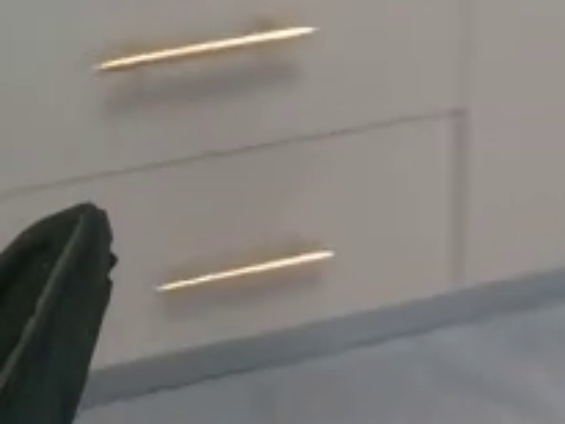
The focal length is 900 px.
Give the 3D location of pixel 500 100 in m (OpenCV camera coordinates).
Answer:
(0.198, -0.101, 0.802)

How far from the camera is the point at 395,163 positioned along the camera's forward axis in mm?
825

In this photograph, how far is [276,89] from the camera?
0.746 m

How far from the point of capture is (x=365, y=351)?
0.939 metres

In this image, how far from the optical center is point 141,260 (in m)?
0.833

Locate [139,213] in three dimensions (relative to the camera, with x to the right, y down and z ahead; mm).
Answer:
(-121, 2, 797)

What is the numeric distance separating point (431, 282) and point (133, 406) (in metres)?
0.332

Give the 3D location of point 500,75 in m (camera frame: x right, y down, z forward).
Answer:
(0.194, -0.120, 0.784)

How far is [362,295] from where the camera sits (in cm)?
92.9

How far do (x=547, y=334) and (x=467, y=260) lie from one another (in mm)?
117

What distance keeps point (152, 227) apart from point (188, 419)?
0.218 meters

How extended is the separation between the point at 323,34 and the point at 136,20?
0.145 m

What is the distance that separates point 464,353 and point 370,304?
11.1 cm

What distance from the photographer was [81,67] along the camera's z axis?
2.292 ft

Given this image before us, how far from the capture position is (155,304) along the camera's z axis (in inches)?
34.38

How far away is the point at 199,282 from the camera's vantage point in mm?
858

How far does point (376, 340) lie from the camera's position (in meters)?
0.957

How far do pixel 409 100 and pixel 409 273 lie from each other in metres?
0.216
